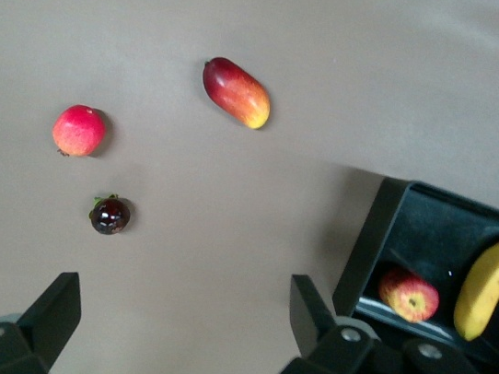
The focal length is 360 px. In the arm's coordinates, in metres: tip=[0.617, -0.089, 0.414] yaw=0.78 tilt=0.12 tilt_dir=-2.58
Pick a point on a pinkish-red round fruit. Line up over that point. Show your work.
Pinkish-red round fruit: at (78, 130)
Where the gripper would land: (231, 180)
Offset right in the picture ≈ -0.222 m
Offset up in the picture ≈ 0.083 m
Picture right, in the arm's axes = (cos(yaw), sin(yaw)) = (cos(0.78), sin(0.78)) = (0.711, 0.703)
Picture up, in the arm's axes = (-sin(yaw), cos(yaw)) = (-0.703, 0.711)
Move = offset right · picture right + offset up · picture up = -0.222 · (0.711, 0.703) + 0.083 · (-0.703, 0.711) = (-0.216, -0.097) m
Target = tip + move = (0.617, -0.089) + (-0.216, -0.097) = (0.401, -0.186) m
Length of the move = √((-0.216)² + (-0.097)²) = 0.237 m
Lined up before the move (within 0.02 m)? 0.237 ≥ 0.02, so no
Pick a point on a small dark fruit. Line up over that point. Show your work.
Small dark fruit: at (110, 214)
Where the gripper would land: (231, 180)
Offset right in the picture ≈ -0.186 m
Offset up in the picture ≈ -0.049 m
Picture right, in the arm's axes = (cos(yaw), sin(yaw)) = (cos(0.78), sin(0.78)) = (0.711, 0.703)
Picture up, in the arm's axes = (-sin(yaw), cos(yaw)) = (-0.703, 0.711)
Move = offset right · picture right + offset up · picture up = -0.186 · (0.711, 0.703) + (-0.049) · (-0.703, 0.711) = (-0.098, -0.166) m
Target = tip + move = (0.617, -0.089) + (-0.098, -0.166) = (0.519, -0.255) m
Length of the move = √((-0.098)² + (-0.166)²) = 0.193 m
Lined up before the move (within 0.02 m)? 0.193 ≥ 0.02, so no
